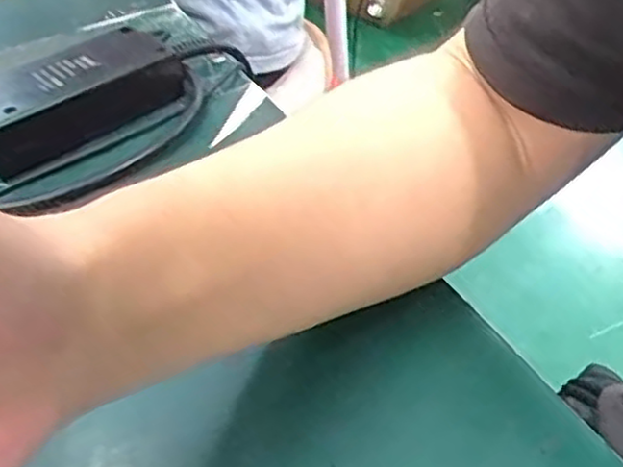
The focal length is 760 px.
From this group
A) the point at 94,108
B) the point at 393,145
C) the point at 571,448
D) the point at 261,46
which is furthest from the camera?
the point at 261,46

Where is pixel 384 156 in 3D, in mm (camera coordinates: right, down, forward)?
(27, -29, 285)

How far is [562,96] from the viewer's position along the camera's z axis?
312 millimetres

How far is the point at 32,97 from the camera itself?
1.312 feet

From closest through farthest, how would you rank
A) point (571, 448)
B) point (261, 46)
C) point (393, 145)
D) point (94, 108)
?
point (571, 448) → point (393, 145) → point (94, 108) → point (261, 46)

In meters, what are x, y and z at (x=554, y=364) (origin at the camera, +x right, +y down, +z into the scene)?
(0.172, 0.093, 0.536)

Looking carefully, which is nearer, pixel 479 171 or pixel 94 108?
pixel 479 171

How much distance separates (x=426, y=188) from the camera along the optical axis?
0.289 metres

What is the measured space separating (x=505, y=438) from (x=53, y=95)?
0.928 ft

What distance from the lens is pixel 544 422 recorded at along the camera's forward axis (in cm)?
26.6

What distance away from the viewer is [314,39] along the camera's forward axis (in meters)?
0.986

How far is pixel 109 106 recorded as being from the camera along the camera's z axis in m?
0.411

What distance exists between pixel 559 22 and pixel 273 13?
2.014ft

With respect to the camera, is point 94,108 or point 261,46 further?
point 261,46

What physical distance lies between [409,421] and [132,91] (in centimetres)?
24.6

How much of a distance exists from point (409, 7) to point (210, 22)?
3.734 feet

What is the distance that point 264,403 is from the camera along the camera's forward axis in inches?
11.09

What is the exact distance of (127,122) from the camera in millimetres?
419

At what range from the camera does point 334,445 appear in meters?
0.268

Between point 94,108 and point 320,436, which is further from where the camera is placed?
point 94,108

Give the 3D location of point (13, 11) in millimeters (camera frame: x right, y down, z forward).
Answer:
(-231, -173, 595)

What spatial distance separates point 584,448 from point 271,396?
11.1cm

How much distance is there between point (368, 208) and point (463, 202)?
0.055 meters
